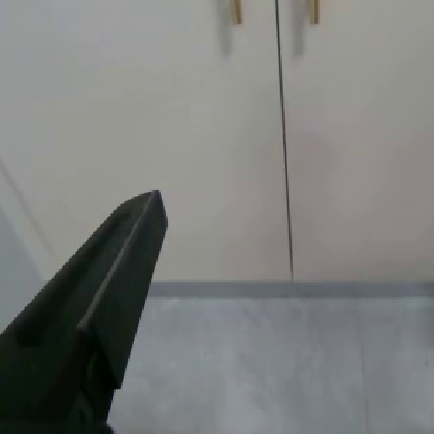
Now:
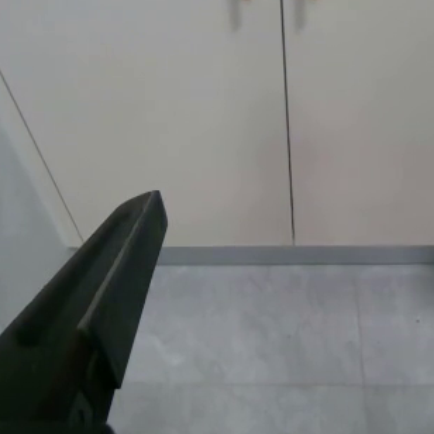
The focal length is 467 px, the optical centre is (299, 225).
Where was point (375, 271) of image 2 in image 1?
[380, 304]
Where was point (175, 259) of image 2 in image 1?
[165, 291]
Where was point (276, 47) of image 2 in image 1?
[272, 74]
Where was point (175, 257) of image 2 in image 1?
[165, 289]
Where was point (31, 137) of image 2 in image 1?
[4, 169]
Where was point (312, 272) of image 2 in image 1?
[312, 305]
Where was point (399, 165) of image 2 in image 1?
[408, 199]
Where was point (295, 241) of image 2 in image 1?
[294, 276]
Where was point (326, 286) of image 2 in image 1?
[327, 321]
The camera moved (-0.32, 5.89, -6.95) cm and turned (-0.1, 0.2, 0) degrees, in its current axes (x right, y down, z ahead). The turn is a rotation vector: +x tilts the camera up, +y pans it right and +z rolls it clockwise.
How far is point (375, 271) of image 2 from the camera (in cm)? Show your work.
In image 1: (380, 304)
Lens distortion: small
With the camera's turn undone = (380, 304) rotated by (0.1, -0.2, 0) degrees = (378, 303)
Parallax in y = 303 − 271 = 32 px
Pixels from centre = 303 − 225 = 78 px
Depth = (focal length × move down − pixels from centre × move ahead) ÷ parallax = (467 × 5.89 − 78 × (-6.95)) ÷ 32 = (2750.63 − (-542.1)) ÷ 32 = 3292.73 ÷ 32 = 102.9 cm
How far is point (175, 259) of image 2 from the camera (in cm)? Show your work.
In image 1: (165, 291)
Lens distortion: small
With the camera's turn undone = (165, 291) rotated by (0.1, -0.2, 0) degrees = (163, 290)
Parallax in y = 290 − 259 = 31 px
Pixels from centre = 290 − 225 = 65 px
Depth = (focal length × move down − pixels from centre × move ahead) ÷ parallax = (467 × 5.89 − 65 × (-6.95)) ÷ 31 = (2750.63 − (-451.75)) ÷ 31 = 3202.38 ÷ 31 = 103.3 cm
